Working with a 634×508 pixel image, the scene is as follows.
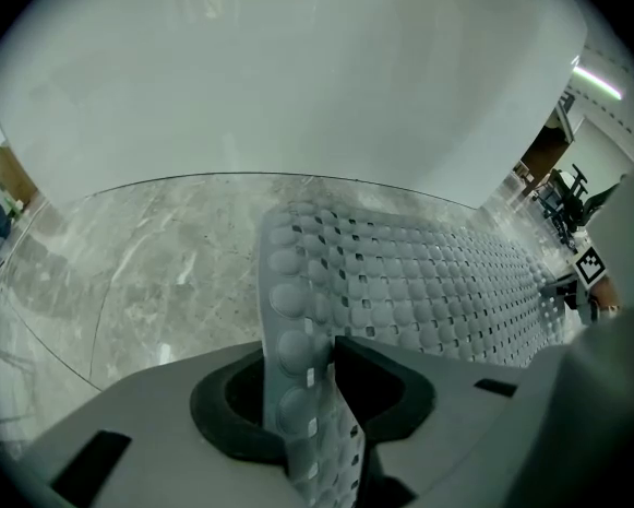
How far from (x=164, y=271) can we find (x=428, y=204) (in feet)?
1.423

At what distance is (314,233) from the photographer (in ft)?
0.520

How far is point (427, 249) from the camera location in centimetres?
21.5

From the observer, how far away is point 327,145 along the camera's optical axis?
22.8 centimetres

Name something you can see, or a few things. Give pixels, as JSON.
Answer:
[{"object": "white bathtub wall", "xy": [289, 89]}]

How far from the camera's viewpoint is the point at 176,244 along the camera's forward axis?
168 millimetres

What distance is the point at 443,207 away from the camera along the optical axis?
0.294m

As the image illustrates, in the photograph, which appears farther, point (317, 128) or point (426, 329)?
point (317, 128)

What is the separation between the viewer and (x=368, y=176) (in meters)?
0.274

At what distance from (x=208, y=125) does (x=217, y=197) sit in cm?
11.1

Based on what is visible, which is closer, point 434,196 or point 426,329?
point 426,329

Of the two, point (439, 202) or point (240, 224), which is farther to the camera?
point (439, 202)

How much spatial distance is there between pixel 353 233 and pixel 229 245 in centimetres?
14.1

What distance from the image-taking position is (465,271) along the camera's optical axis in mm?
205

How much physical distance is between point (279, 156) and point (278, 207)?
0.093 meters

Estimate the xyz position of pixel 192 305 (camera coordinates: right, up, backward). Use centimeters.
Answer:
(-12.4, -5.1, -13.6)

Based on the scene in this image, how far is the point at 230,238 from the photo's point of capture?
0.599 feet

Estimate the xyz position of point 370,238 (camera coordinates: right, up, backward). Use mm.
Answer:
(62, 18, -186)
